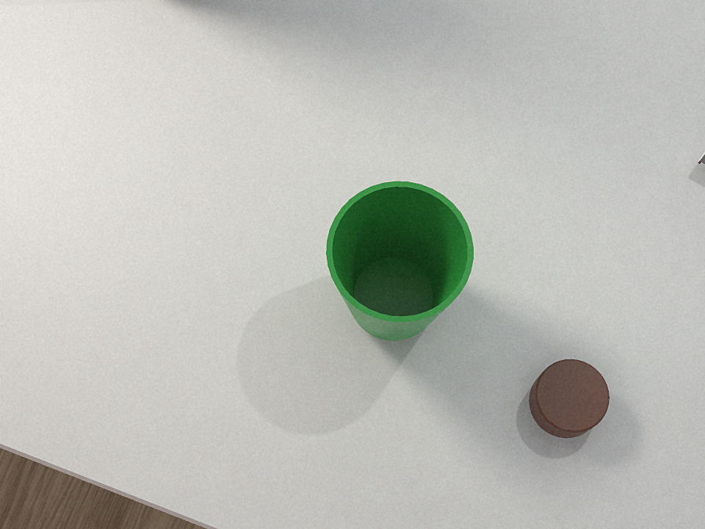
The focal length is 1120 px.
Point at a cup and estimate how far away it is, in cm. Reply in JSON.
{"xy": [399, 257], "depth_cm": 64.3}
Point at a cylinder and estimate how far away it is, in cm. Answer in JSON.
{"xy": [569, 398], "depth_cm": 60.1}
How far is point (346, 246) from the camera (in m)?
0.589
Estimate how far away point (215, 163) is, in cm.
66.4
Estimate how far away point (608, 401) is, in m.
0.601
